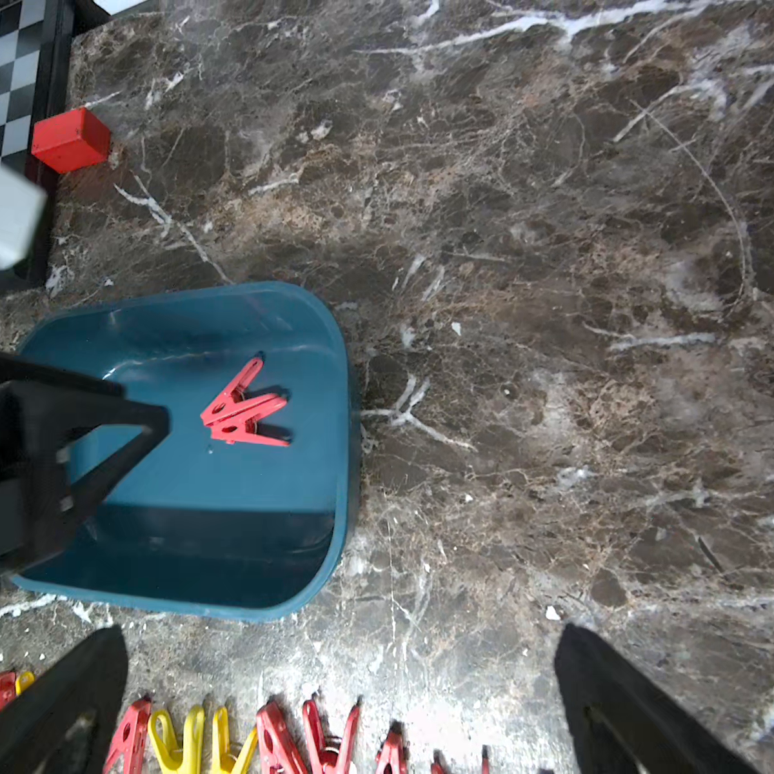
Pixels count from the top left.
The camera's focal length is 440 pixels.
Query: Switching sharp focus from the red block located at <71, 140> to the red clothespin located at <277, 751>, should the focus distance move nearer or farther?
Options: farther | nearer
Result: nearer
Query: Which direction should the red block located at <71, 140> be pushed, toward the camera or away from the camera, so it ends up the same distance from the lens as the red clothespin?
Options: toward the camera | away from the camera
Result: toward the camera
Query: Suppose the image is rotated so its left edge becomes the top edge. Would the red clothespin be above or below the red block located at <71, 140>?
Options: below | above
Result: below
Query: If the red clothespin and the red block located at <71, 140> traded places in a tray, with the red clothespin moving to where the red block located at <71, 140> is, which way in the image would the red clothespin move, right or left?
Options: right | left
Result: left
